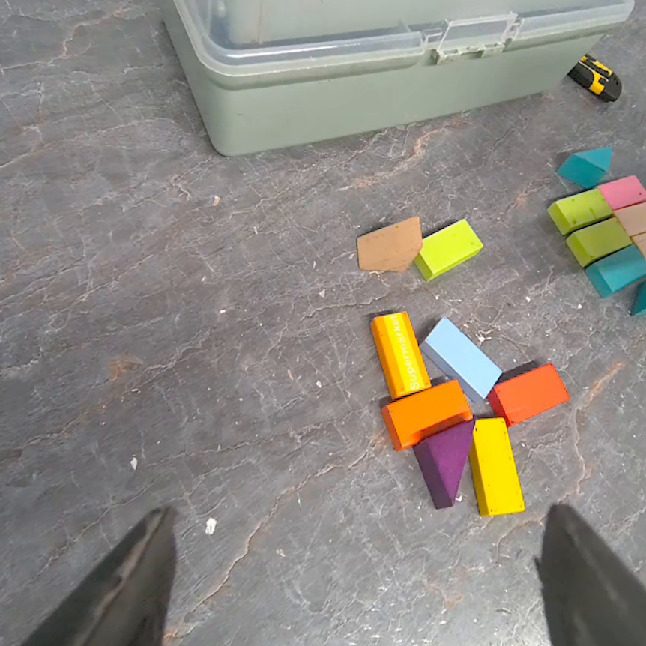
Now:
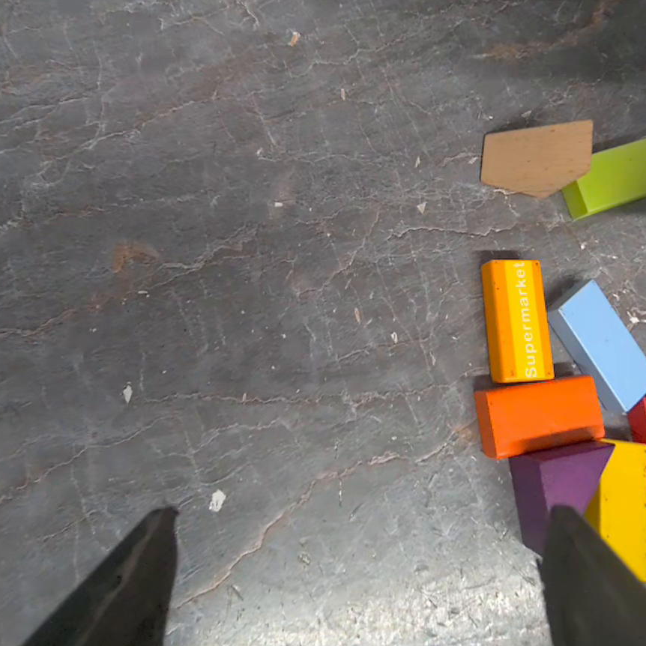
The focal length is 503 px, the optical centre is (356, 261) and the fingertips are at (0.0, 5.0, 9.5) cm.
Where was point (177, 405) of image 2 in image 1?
[171, 463]
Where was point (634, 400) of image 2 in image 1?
[488, 390]
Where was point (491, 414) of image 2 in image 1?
[393, 419]
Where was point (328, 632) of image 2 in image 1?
[307, 603]
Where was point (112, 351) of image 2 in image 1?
[118, 436]
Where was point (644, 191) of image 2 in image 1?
[469, 253]
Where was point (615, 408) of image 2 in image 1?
[478, 399]
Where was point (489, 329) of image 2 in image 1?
[383, 364]
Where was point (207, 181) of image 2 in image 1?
[170, 305]
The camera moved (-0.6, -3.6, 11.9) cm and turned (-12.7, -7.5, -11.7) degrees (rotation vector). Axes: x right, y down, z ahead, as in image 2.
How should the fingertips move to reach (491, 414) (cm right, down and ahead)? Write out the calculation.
In image 1: (393, 419)
Lens distortion: small
Without the rotation = (393, 419) rotated by (12.7, 7.5, 11.7) degrees = (436, 315)
Disparity in y = 315 - 414 = -99 px
Pixels from centre = 315 - 261 = 54 px
Depth = (focal length * move down - pixels from centre * move ahead) / disparity = (503 * (-3.6) - 54 * 11.9) / (-99) = (-1810.8 - 642.6) / (-99) = -2453.4 / (-99) = 24.8 cm
Right of the camera: about 6.6 cm
Down from the camera: about 7.1 cm
From the fingertips = (right, down, depth) - fingertips = (6.6, 7.1, 24.8) - (0.0, 5.0, 9.5) = (6.6, 2.1, 15.3) cm
Between the fingers? no
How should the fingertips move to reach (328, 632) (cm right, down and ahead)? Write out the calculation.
In image 1: (307, 603)
Lens distortion: small
Without the rotation = (307, 603) rotated by (12.7, 7.5, 11.7) degrees = (325, 449)
Disparity in y = 449 - 632 = -183 px
Pixels from centre = 449 - 261 = 188 px
Depth = (focal length * move down - pixels from centre * move ahead) / disparity = (503 * (-3.6) - 188 * 11.9) / (-183) = (-1810.8 - 2237.2) / (-183) = -4048 / (-183) = 22.1 cm
Right of the camera: about -1.3 cm
Down from the camera: about 15.3 cm
From the fingertips = (right, down, depth) - fingertips = (-1.3, 15.3, 22.1) - (0.0, 5.0, 9.5) = (-1.3, 10.3, 12.6) cm
Between the fingers? no
